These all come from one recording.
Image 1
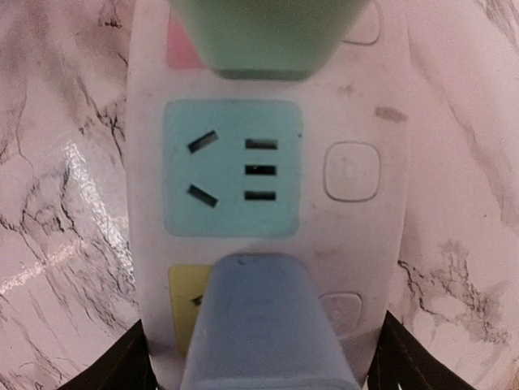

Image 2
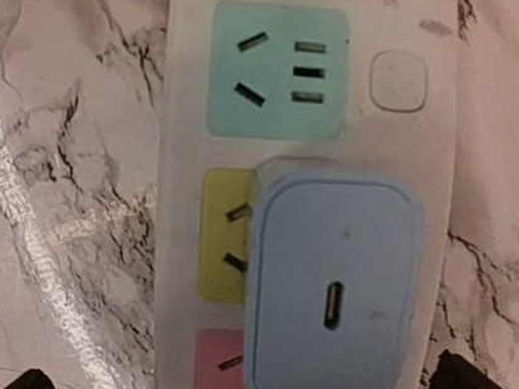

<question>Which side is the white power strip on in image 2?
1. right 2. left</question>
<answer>1. right</answer>
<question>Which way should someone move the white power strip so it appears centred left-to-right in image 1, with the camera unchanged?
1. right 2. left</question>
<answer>2. left</answer>
